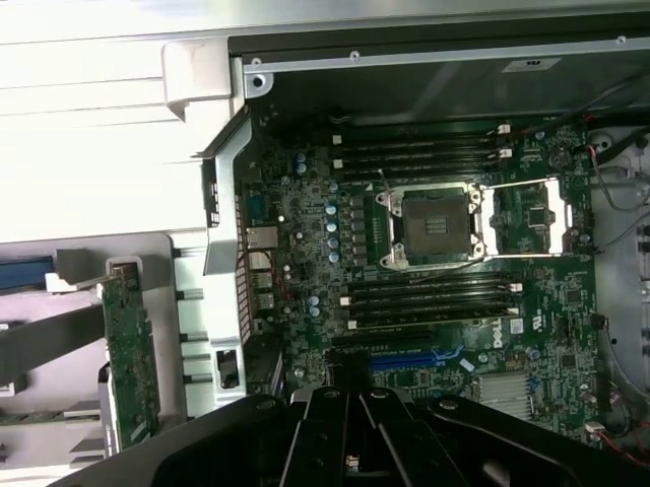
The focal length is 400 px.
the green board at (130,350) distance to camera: 31.2 cm
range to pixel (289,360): 35.5 cm
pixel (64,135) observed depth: 36.6 cm
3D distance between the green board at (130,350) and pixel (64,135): 21.2 cm
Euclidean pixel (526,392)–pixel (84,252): 41.6 cm
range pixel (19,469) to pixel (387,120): 46.2 cm
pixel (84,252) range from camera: 36.1 cm
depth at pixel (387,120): 34.2 cm
